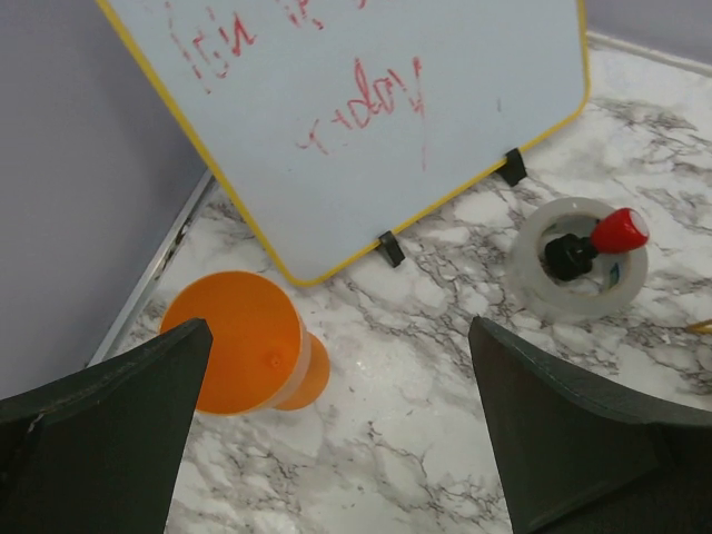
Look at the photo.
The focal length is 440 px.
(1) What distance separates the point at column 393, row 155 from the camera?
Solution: 14.7 in.
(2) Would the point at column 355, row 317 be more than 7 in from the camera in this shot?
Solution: Yes.
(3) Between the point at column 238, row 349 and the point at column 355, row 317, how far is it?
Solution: 5.2 in.
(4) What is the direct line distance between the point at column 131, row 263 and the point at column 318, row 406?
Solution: 9.6 in.
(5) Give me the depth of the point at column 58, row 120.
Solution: 12.7 in.
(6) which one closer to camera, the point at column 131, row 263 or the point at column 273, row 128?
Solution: The point at column 273, row 128.
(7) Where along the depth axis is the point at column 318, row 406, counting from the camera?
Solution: 15.3 in.
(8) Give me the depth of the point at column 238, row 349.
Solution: 12.1 in.
